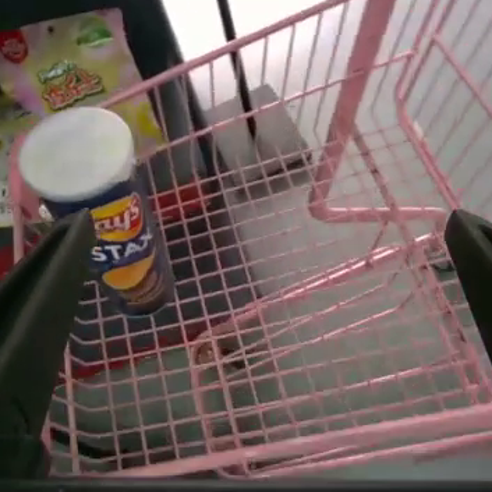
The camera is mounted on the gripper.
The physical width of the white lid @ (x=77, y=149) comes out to 6.7cm.
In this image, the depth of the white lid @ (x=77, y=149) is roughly 27.6cm.
